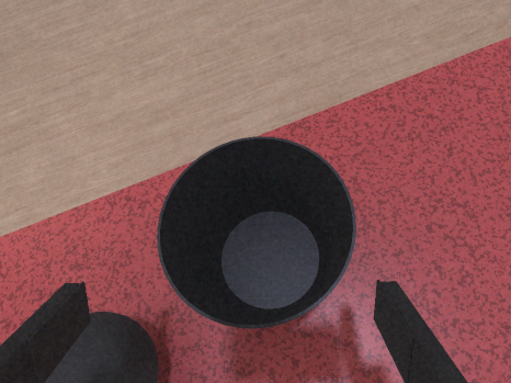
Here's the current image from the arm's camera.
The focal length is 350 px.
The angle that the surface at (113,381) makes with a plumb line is 43°.
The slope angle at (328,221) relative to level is 79°.
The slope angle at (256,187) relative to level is 79°.
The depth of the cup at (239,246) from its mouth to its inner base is 7 cm.
